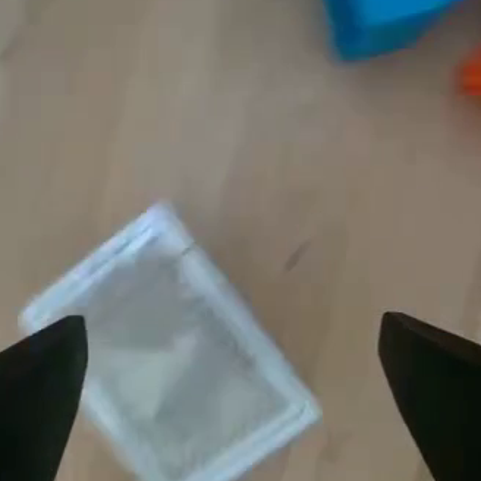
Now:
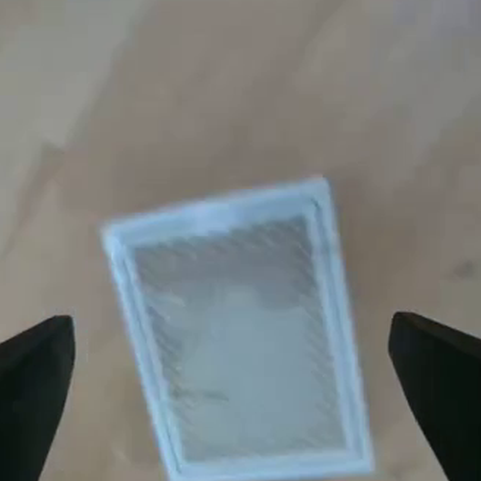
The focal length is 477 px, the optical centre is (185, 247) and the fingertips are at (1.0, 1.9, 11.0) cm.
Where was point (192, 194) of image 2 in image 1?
[75, 256]
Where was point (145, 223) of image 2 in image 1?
[50, 292]
